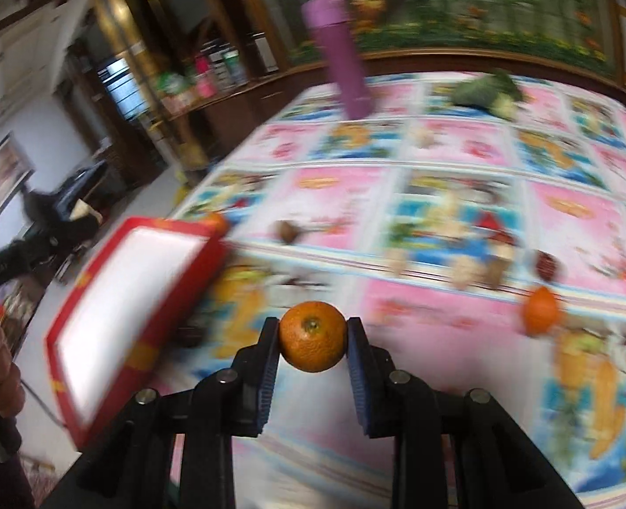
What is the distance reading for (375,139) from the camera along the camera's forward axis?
13.53 inches

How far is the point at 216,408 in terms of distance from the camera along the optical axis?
6.1 cm

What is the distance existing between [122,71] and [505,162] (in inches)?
233.95

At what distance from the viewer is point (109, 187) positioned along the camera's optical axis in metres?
3.116

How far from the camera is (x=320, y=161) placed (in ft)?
1.130

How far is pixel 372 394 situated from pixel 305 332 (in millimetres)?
41

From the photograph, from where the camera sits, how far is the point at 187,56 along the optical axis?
1.541 metres

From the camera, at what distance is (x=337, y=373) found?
0.525ft

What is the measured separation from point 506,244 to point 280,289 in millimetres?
182

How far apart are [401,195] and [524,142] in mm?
210

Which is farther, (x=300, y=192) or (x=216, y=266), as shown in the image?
(x=300, y=192)

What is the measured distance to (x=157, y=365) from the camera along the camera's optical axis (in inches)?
7.92

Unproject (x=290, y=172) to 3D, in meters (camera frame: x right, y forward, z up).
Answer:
(-0.030, 0.351, 0.110)

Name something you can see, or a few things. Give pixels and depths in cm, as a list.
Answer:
- patterned cloth (446, 197): 23.1 cm

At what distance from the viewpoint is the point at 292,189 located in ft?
1.052

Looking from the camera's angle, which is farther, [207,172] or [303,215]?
[207,172]

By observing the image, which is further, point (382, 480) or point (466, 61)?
point (466, 61)

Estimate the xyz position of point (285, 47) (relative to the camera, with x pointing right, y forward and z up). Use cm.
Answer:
(-14.5, 115.1, 112.3)
